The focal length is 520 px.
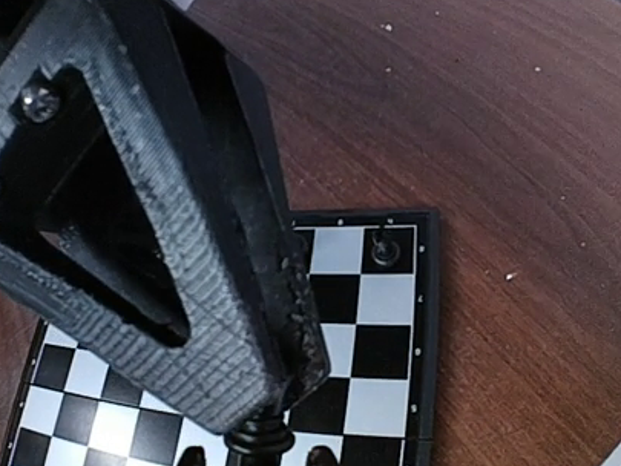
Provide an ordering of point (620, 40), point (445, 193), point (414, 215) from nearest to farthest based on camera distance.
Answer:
1. point (414, 215)
2. point (445, 193)
3. point (620, 40)

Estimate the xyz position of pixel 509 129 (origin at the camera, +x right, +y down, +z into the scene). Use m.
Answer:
(0.145, -0.072, 0.353)

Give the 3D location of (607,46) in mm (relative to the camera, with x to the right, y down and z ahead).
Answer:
(253, -148, 368)

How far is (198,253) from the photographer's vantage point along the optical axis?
76 millimetres

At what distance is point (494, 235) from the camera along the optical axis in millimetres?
318

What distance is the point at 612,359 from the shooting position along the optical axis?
26.1 cm

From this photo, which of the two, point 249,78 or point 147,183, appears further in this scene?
point 249,78

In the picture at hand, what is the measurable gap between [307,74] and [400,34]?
0.091 m

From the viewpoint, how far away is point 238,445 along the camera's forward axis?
0.084m

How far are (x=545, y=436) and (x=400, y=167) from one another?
20.2cm

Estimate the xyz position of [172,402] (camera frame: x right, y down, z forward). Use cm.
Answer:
(-2.2, 2.8, 8.0)

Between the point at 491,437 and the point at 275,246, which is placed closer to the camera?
the point at 275,246

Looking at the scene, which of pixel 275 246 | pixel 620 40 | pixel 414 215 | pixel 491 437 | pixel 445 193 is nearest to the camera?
pixel 275 246

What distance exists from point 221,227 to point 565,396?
0.258 metres

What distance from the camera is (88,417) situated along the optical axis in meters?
0.300

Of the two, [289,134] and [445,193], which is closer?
[445,193]

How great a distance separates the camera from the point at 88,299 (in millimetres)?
82

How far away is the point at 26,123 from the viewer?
0.259 feet

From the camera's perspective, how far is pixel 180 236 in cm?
7.6

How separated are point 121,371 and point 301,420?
21.0 centimetres

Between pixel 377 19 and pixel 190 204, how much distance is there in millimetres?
424

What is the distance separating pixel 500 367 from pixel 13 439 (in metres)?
0.321

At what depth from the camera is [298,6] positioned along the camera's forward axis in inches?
19.07
